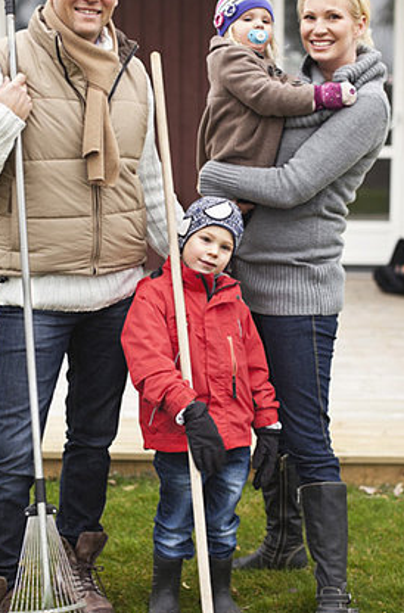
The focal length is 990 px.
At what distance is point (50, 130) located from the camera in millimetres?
2589

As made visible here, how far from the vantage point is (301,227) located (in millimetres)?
2812

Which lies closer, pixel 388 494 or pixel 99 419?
pixel 99 419

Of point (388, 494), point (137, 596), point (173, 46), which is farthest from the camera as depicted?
point (173, 46)

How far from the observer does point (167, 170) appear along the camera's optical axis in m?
2.65

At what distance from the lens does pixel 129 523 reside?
3646 mm

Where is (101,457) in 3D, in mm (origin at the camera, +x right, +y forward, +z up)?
(-303, 2967, -453)

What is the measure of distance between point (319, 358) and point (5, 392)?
892 mm

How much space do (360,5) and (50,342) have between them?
126 cm

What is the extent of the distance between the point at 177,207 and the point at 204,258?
24 centimetres

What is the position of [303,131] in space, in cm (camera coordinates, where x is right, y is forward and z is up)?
(28, 275, 48)

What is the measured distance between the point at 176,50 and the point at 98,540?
19.0ft

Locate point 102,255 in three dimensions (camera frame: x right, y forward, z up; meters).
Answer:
(-0.27, 2.70, 0.14)

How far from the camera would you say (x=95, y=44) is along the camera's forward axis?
2.62 metres

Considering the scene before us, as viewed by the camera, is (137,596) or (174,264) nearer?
(174,264)

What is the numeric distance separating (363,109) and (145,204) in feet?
2.30

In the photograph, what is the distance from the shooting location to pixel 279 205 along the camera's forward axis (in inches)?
107

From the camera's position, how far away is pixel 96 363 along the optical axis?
2870 millimetres

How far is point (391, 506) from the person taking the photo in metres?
3.81

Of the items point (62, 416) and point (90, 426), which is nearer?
point (90, 426)

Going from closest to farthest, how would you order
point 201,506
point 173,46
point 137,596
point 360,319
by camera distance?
point 201,506, point 137,596, point 360,319, point 173,46

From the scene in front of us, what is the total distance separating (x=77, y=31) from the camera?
2.58 metres

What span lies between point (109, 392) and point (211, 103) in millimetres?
889
